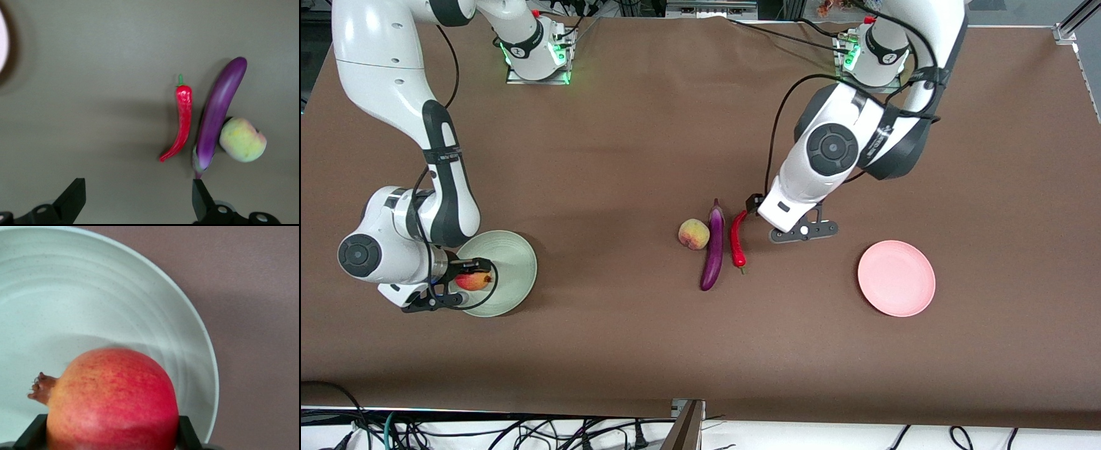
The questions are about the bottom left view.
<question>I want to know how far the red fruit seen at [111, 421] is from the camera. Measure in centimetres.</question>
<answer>Somewhere near 11.1 cm.</answer>
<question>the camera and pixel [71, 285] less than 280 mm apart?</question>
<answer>Yes.</answer>
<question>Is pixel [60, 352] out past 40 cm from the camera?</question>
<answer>No.</answer>
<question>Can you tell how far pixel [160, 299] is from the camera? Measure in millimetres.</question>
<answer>Depth: 163 mm.</answer>
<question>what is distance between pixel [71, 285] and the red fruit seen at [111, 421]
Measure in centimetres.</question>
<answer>The distance is about 9.6 cm.</answer>
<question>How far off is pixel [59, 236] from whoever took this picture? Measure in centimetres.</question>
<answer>Looks like 14.2 cm.</answer>
